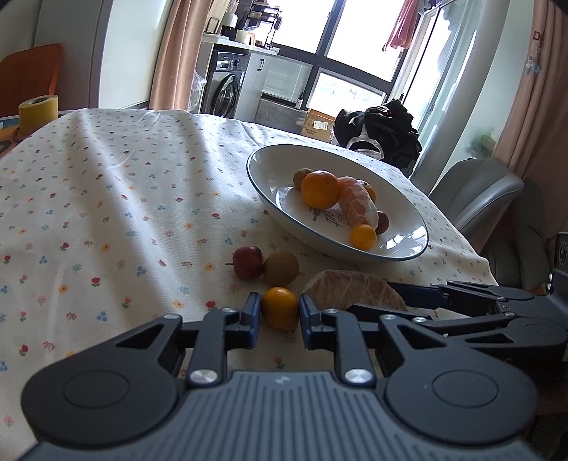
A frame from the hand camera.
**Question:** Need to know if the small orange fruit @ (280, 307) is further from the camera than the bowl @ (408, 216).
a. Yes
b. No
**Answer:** b

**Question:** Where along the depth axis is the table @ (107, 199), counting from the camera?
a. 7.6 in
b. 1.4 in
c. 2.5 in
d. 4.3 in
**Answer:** a

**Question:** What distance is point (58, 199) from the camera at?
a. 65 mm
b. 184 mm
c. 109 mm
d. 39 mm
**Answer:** b

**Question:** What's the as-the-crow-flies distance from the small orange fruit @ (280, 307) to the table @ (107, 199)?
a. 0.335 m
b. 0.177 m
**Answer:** b

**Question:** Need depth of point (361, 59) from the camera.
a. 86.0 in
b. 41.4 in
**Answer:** a

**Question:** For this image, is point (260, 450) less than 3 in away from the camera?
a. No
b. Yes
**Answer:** b

